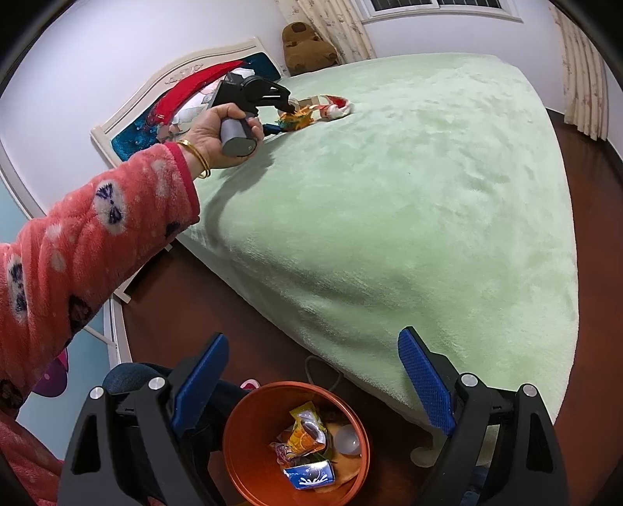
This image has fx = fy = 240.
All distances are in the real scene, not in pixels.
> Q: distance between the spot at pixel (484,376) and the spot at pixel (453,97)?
39 cm
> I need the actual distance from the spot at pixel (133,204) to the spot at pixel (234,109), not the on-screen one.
17 cm
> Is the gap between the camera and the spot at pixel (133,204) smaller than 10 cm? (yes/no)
no
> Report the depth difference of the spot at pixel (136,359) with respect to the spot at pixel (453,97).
70 cm
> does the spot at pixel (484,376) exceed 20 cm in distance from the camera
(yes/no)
no
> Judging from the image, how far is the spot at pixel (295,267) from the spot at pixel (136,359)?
130 cm
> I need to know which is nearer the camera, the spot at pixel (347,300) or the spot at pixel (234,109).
the spot at pixel (347,300)
